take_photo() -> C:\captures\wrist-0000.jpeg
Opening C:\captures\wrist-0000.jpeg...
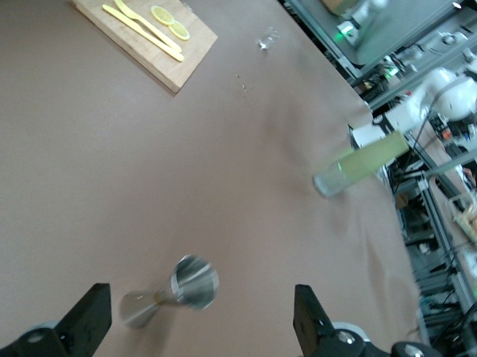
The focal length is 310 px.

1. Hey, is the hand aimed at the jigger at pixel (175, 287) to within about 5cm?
no
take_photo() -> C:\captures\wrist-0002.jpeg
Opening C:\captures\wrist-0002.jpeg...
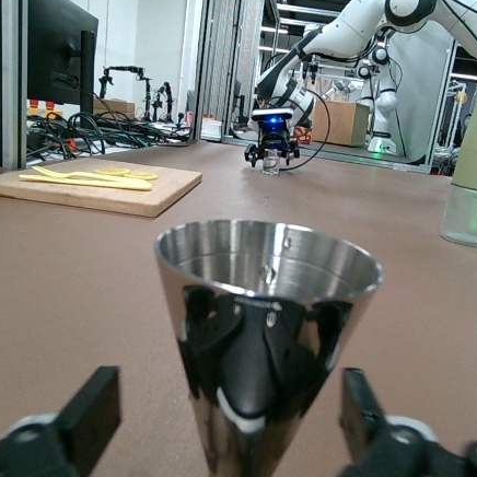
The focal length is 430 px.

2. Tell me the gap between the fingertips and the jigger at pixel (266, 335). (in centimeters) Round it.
11cm
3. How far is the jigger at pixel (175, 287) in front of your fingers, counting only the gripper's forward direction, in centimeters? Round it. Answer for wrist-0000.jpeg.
12cm
